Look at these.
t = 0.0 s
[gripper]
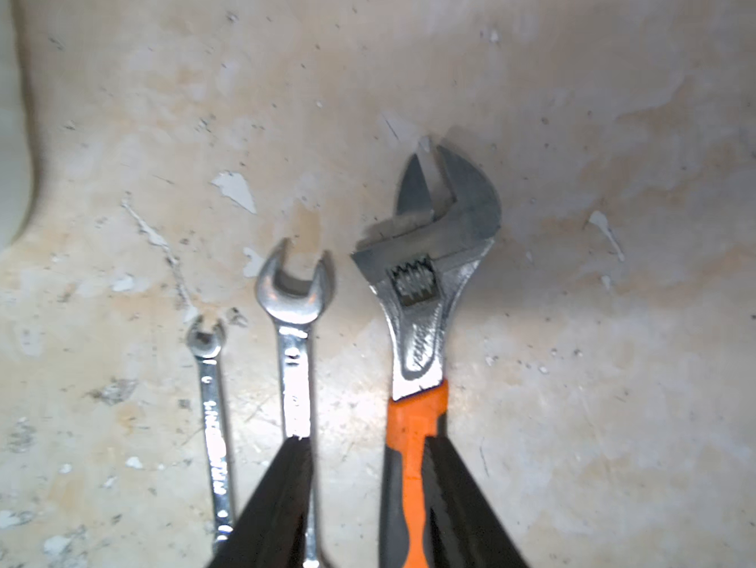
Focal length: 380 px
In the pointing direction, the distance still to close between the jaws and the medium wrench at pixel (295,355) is 6.0 cm.
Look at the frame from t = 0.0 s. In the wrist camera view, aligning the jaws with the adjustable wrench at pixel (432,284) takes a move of 3.3 cm to the right and 0.9 cm up.
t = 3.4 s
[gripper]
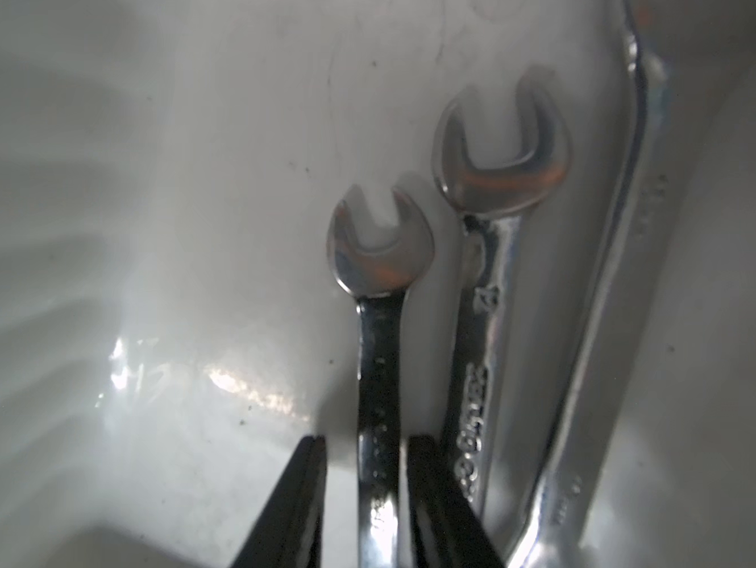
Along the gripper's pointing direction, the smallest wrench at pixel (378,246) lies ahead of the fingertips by 1.4 cm.
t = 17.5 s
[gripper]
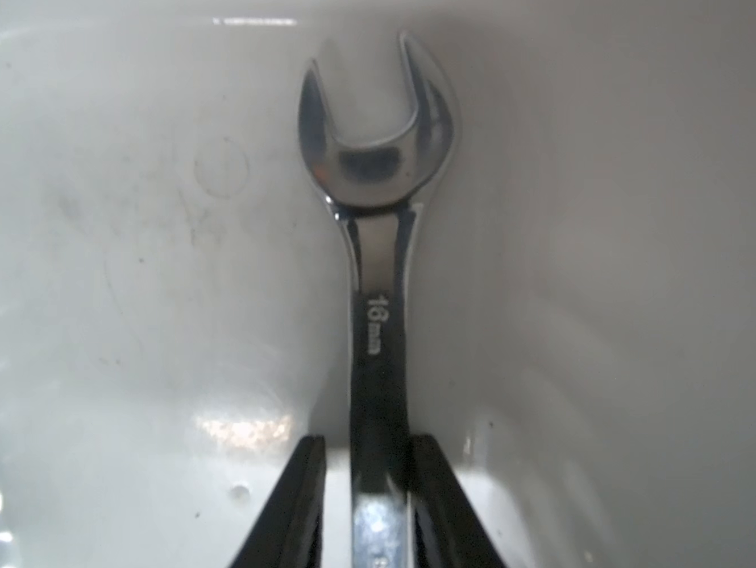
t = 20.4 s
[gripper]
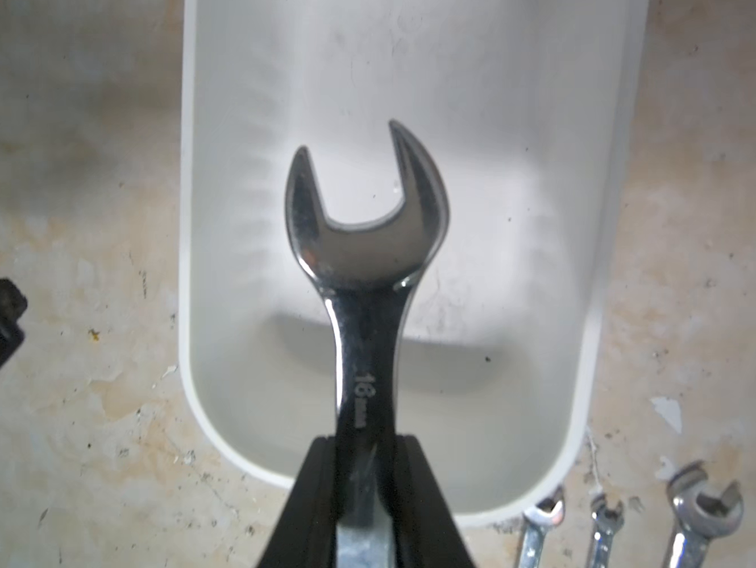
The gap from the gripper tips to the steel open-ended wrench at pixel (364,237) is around 5.4 cm.
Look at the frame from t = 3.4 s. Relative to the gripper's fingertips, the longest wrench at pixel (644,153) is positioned 5.9 cm to the right, 6.9 cm up and 1.3 cm forward.
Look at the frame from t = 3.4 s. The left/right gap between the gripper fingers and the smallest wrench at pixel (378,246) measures 0.7 cm to the right.
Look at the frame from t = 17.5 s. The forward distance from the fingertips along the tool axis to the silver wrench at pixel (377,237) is 0.8 cm.
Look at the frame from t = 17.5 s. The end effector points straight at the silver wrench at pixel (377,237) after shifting 0.6 cm to the right and 5.4 cm up.
